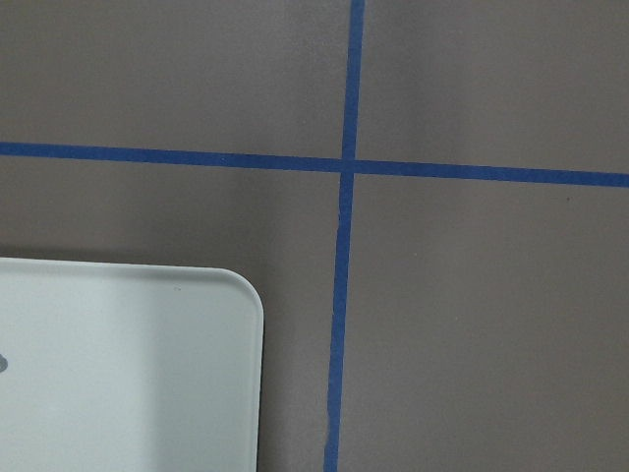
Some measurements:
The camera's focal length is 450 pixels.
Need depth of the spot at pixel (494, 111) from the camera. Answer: 33.4 cm
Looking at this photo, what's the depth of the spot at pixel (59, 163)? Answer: 33.9 cm
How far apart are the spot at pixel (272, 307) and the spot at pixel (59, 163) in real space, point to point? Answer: 19.3 cm
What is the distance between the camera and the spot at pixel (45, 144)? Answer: 33.9 cm
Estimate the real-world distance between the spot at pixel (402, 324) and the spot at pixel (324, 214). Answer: 10.0 cm
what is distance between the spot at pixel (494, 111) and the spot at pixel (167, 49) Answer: 24.7 cm
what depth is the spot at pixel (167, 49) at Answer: 33.8 cm
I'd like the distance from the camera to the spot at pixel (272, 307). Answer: 33.7 cm
